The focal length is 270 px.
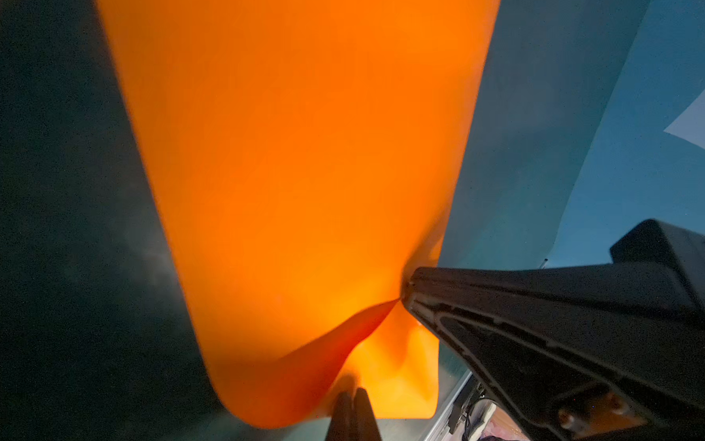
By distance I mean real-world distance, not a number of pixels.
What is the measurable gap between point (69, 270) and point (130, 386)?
2.3 cm

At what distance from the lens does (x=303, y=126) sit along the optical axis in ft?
0.171

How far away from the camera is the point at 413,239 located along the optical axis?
9.7 cm

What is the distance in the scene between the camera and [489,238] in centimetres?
18.0

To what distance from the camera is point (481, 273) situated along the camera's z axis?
92mm

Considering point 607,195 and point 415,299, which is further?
point 607,195

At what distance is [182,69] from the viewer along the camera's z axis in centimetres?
3.8

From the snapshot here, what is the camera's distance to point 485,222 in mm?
163

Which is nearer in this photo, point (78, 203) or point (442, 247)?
point (78, 203)

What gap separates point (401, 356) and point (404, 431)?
0.404 feet

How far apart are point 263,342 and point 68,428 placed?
32mm

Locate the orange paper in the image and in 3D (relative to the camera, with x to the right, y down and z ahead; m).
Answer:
(305, 173), at (-0.010, -0.009, 0.056)

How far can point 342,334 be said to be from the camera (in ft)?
0.266

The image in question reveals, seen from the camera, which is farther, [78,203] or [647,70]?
[647,70]

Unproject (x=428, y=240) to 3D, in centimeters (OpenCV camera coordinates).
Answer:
(3.1, 0.8, 10.6)

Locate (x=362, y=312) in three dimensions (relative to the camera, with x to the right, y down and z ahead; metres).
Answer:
(0.003, 0.029, 0.086)

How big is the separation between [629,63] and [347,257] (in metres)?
0.549

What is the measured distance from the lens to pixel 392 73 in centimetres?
6.3
